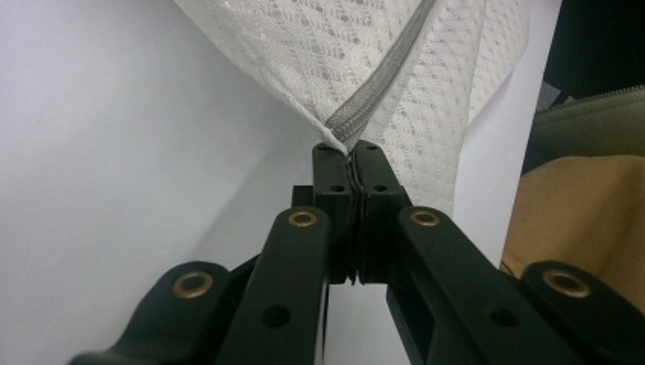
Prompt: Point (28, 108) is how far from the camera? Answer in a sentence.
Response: Measured from the camera, point (28, 108) is 0.110 metres away.

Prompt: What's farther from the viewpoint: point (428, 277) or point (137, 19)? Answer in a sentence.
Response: Checking point (428, 277) against point (137, 19), the farther from the camera turns out to be point (137, 19).

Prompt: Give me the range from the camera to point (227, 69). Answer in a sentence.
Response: From where the picture was taken, point (227, 69) is about 0.143 metres away.

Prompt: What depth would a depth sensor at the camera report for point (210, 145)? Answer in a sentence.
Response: Point (210, 145) is at a depth of 0.128 metres.

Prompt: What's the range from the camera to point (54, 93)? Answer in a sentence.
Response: Measured from the camera, point (54, 93) is 0.115 metres away.

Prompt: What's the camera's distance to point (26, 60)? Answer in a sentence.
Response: Along the camera's viewing axis, point (26, 60) is 0.116 metres out.

